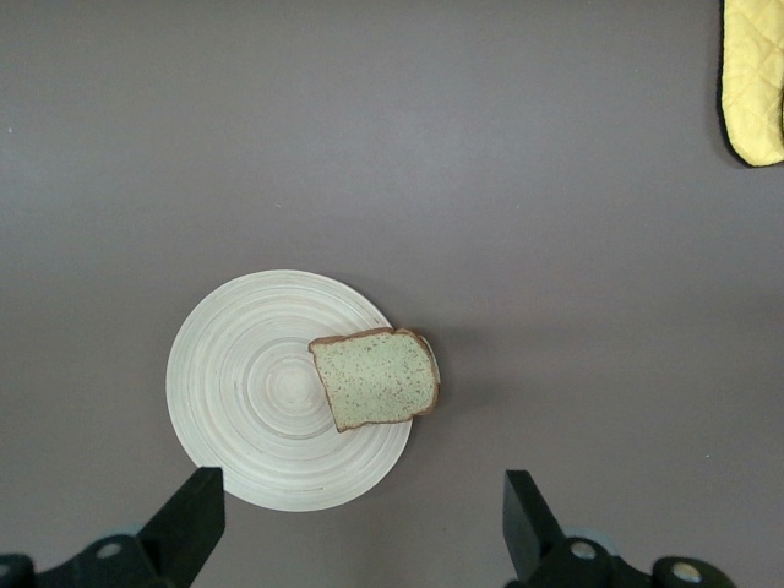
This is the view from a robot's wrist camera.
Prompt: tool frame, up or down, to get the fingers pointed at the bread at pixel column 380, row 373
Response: down

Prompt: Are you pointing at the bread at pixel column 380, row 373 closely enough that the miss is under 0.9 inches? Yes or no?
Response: no

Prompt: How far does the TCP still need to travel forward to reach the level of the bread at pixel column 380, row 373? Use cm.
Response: 36.9 centimeters

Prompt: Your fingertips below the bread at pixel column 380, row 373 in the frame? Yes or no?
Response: yes

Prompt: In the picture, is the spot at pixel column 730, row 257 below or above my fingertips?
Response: above

